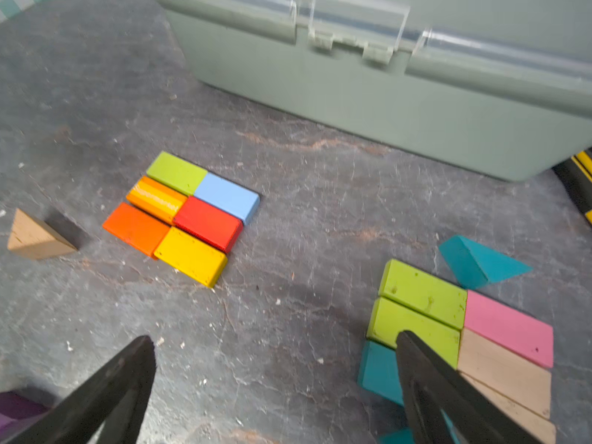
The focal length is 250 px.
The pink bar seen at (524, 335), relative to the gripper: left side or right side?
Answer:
Right
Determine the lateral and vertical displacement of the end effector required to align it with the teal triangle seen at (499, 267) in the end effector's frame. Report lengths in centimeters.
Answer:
Right 17.5cm, down 3.2cm
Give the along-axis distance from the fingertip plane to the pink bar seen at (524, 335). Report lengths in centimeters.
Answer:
Roughly 6.7cm
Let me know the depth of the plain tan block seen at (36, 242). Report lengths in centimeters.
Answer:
Roughly 21.6cm
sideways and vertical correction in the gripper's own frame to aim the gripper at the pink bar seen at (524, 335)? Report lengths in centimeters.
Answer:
Right 18.6cm, down 6.9cm
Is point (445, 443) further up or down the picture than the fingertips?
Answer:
Down
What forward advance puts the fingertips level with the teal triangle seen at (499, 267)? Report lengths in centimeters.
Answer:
Roughly 9.4cm
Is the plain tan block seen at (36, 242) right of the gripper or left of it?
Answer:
Left
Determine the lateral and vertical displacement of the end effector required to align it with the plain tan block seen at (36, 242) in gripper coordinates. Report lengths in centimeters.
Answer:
Left 20.7cm, down 2.9cm
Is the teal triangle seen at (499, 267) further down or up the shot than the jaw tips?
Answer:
Up
